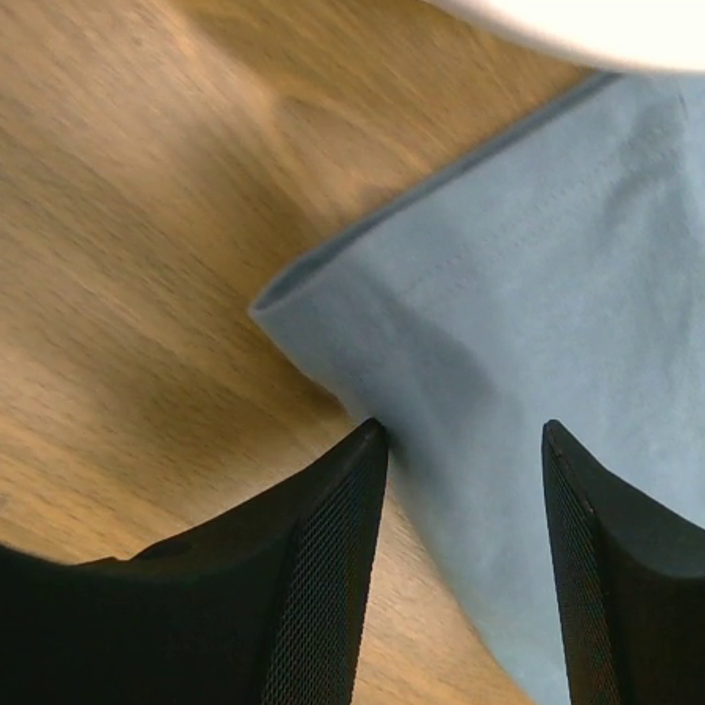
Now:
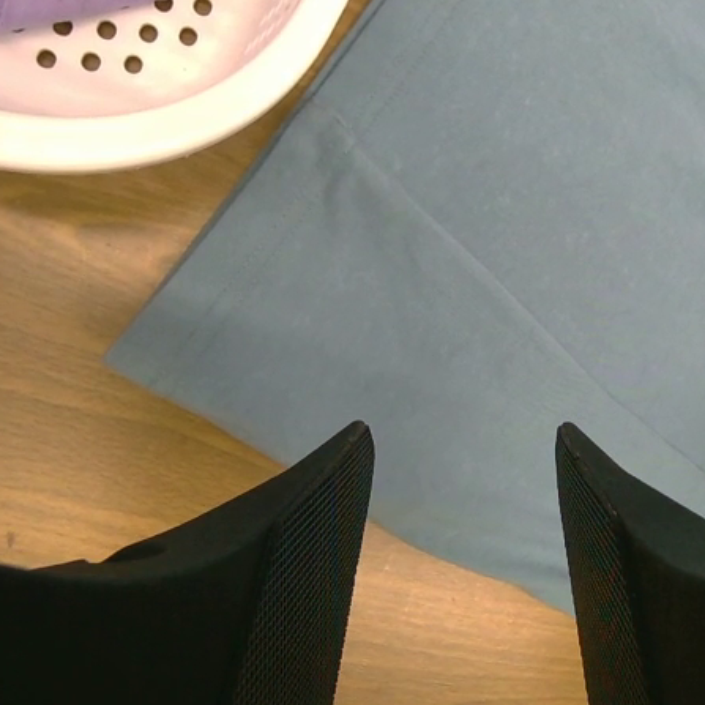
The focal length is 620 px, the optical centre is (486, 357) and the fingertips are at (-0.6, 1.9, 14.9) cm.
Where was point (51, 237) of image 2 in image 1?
[240, 95]
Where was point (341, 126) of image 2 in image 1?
[683, 111]
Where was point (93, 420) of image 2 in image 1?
[186, 376]
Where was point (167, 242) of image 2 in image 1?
[387, 167]
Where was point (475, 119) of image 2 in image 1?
out of view
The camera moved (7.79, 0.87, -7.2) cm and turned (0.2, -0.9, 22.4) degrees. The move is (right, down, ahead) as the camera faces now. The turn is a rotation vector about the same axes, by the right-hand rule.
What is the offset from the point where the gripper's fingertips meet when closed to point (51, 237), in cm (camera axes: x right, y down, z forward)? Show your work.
In image 1: (240, 95)
Lens distortion: small
With the camera's turn undone = (240, 95) rotated by (-0.2, 0.9, -22.4) degrees = (171, 210)
Shift in x = 171 − 51 = 120 px
Pixels from centre = 171 − 486 = -315 px
Depth = (focal length × move right − pixels from centre × move ahead) / shift = (620 × 7.79 − (-315) × (-7.2)) / 120 = (4829.8 − 2268) / 120 = 2561.8 / 120 = 21.3 cm
Right of the camera ≈ -15.2 cm
Down from the camera ≈ -4.2 cm
Offset = (right, down, depth) − fingertips = (-15.2, -4.2, 21.3) − (-0.6, 1.9, 14.9) = (-14.6, -6.1, 6.4) cm
If I closed now, would that point be between the fingertips? no
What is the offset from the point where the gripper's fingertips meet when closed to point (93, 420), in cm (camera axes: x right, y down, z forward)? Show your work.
In image 1: (186, 376)
Lens distortion: small
With the camera's turn undone = (186, 376) rotated by (-0.2, 0.9, -22.4) degrees = (228, 488)
Shift in x = 228 − 93 = 135 px
Pixels from centre = 228 − 486 = -258 px
Depth = (focal length × move right − pixels from centre × move ahead) / shift = (620 × 7.79 − (-258) × (-7.2)) / 135 = (4829.8 − 1857.6) / 135 = 2972.2 / 135 = 22.0 cm
Right of the camera ≈ -14.1 cm
Down from the camera ≈ 2.2 cm
Offset = (right, down, depth) − fingertips = (-14.1, 2.2, 22.0) − (-0.6, 1.9, 14.9) = (-13.5, 0.3, 7.1) cm
If I closed now, would that point be between the fingertips? no
